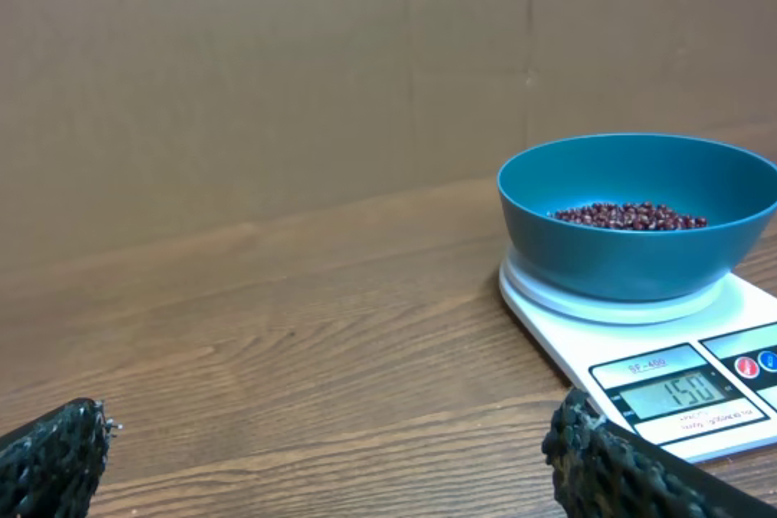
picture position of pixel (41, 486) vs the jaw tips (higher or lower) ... Lower
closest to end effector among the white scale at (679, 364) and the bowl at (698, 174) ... The white scale
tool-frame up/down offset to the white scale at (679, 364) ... 10.5 cm down
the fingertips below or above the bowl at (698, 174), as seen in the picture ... Below
